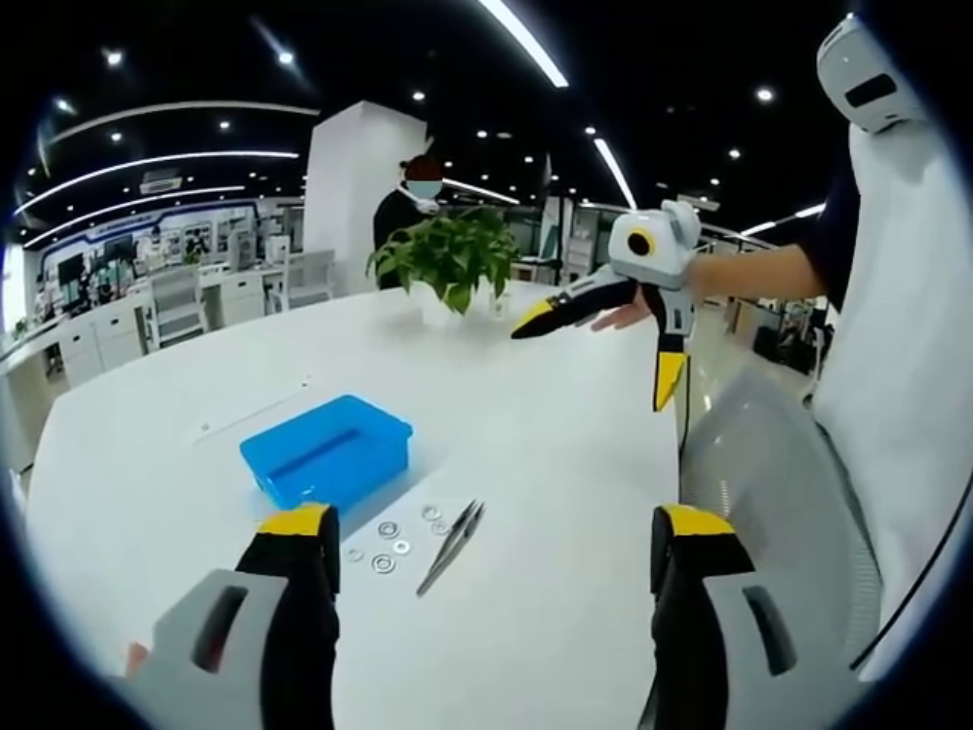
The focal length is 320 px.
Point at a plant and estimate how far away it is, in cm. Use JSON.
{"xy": [444, 251], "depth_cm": 70.9}
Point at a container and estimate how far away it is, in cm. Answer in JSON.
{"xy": [332, 455], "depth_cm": 34.1}
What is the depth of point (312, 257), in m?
2.213
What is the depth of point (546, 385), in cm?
58.6
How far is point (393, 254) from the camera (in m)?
0.778
